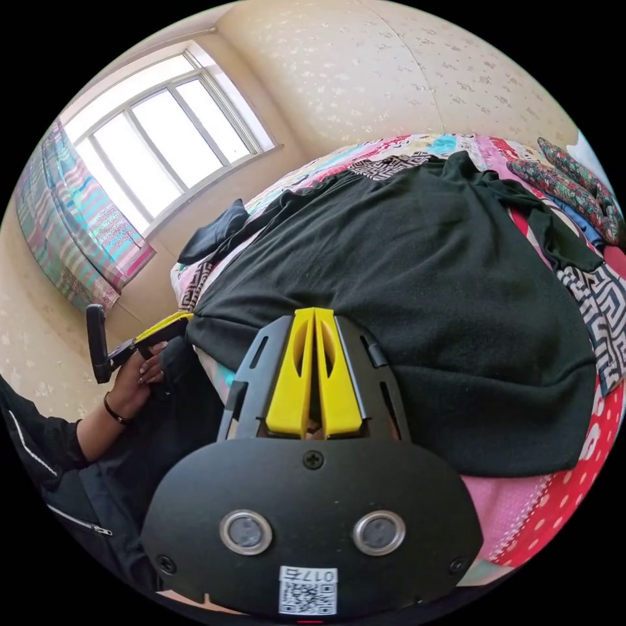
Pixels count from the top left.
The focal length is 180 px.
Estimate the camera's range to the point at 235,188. Somewhere near 128.4 cm.
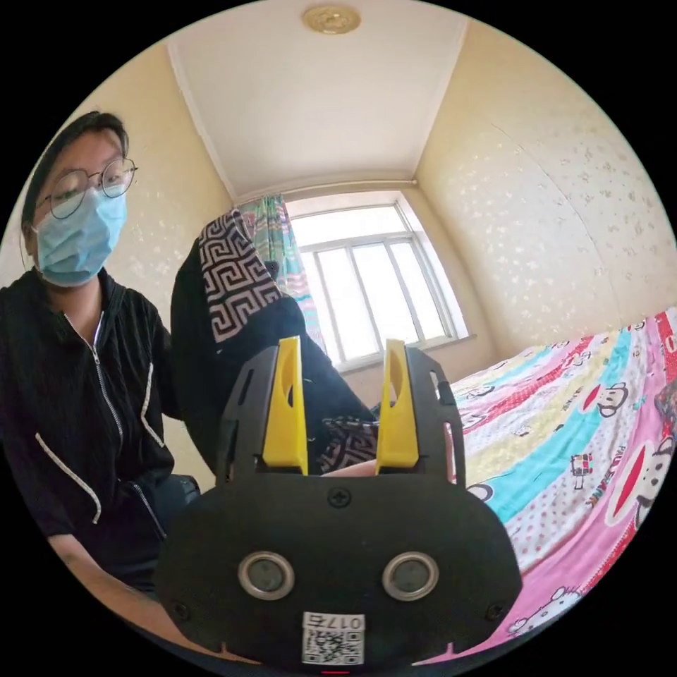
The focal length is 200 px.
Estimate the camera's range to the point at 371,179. Somewhere near 204.1 cm.
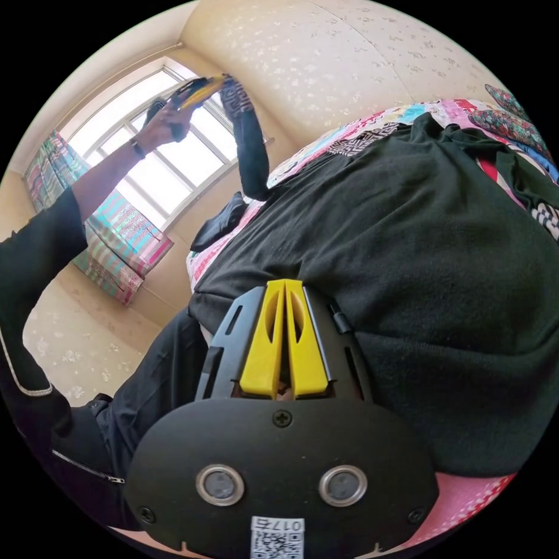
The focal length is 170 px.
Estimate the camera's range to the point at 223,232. Somewhere near 67.6 cm.
